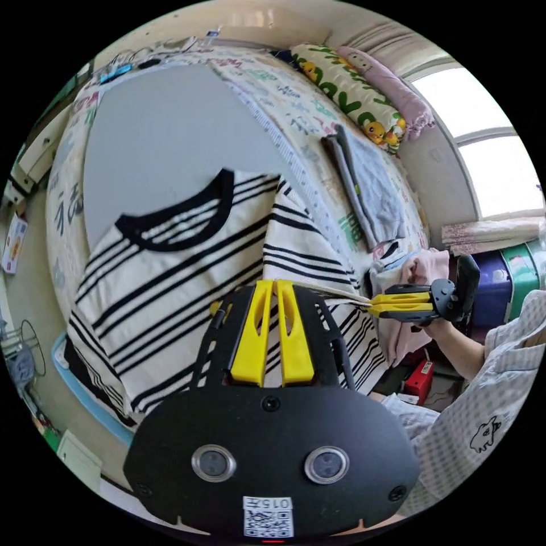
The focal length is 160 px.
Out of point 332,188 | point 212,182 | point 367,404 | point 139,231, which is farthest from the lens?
point 332,188

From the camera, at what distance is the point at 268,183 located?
28.1cm

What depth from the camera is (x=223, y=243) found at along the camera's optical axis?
0.785 ft

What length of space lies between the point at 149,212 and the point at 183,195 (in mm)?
64

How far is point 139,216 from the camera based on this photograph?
0.18 metres

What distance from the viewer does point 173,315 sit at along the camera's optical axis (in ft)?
0.66

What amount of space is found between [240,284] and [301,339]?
0.606 feet

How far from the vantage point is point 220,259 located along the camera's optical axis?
9.28 inches

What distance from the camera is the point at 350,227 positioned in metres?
0.40

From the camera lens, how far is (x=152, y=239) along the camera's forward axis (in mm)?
192

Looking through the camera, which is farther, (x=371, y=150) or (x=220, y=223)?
(x=371, y=150)

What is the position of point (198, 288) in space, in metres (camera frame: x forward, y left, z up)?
(0.220, 0.116, -0.014)

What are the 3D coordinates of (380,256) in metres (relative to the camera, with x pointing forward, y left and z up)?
(0.465, -0.348, 0.074)

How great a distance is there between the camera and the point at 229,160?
255mm

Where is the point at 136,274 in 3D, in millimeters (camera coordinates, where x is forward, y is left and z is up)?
(181, 205, 6)

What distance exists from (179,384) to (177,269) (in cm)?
18.3

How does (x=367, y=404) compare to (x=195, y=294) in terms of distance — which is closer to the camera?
(x=367, y=404)

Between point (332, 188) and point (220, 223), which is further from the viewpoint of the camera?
point (332, 188)

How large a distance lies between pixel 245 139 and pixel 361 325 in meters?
0.53

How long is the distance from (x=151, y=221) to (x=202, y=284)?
130 mm

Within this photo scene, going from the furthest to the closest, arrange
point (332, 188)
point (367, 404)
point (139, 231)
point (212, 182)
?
point (332, 188)
point (212, 182)
point (139, 231)
point (367, 404)

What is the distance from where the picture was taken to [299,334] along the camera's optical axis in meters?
0.08

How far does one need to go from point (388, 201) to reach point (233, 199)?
509 millimetres
